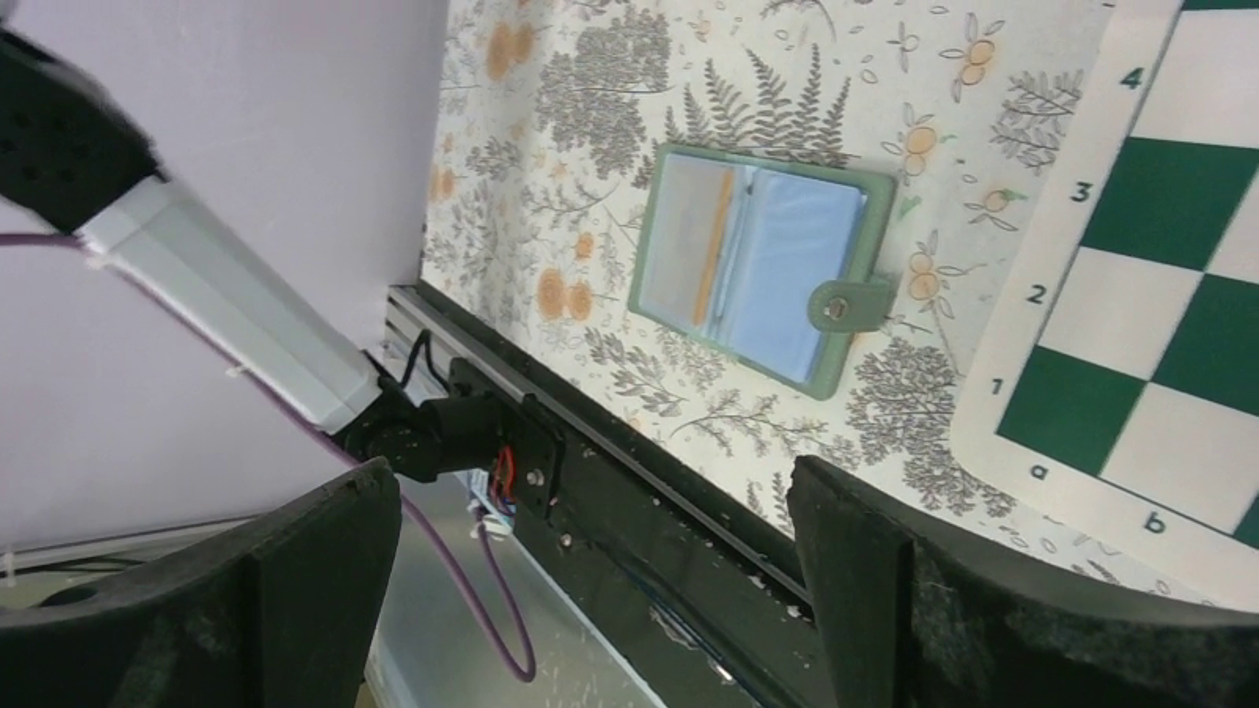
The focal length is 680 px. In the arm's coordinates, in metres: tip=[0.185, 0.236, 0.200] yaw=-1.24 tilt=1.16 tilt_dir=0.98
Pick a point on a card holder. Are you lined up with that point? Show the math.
Card holder: at (760, 236)
Going straight down, the gripper lands at: (1009, 413)
Gap right in the image ≈ -0.112 m
Gap up in the image ≈ 0.081 m
Image right, in the arm's axes = (cos(yaw), sin(yaw)) = (cos(-1.24), sin(-1.24)) = (0.325, -0.946)
Image up, in the arm's axes = (-sin(yaw), cos(yaw)) = (0.946, 0.325)
Move = gap right × image right + gap up × image up = -0.112 × (0.325, -0.946) + 0.081 × (0.946, 0.325) = (0.040, 0.132) m
New position = tip + move = (0.185, 0.236) + (0.040, 0.132) = (0.225, 0.368) m
Length of the move = √(0.040² + 0.132²) = 0.138 m
Lined up (within 0.02 m)? 0.138 ≥ 0.02, so no
